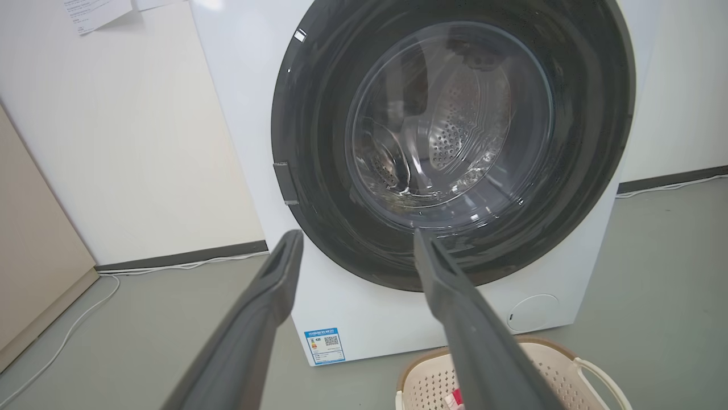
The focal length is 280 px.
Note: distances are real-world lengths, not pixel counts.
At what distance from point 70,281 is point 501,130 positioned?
4.795 feet

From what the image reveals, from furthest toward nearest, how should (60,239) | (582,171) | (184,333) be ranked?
1. (60,239)
2. (184,333)
3. (582,171)

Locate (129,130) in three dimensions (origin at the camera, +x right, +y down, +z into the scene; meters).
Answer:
(-0.738, -0.211, 0.864)

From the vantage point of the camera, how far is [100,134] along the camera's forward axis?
863mm

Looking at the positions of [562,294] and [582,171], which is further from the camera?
[562,294]

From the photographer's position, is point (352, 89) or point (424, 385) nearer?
point (352, 89)

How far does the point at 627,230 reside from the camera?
84.9 centimetres

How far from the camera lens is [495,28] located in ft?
1.112

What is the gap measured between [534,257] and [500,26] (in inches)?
13.60

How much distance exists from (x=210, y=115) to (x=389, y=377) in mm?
871

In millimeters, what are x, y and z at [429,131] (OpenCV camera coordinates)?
(107, -103, 441)

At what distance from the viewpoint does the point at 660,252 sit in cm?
75.0

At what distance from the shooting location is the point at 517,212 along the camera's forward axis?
43.8 cm

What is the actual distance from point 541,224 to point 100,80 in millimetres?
1180

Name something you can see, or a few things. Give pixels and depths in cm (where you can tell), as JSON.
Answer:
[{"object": "beige panel", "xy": [28, 273]}, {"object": "basket", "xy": [549, 356], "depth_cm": 44.3}]

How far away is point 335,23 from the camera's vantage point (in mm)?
312

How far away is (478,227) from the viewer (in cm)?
45.5

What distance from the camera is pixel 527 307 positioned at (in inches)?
21.95
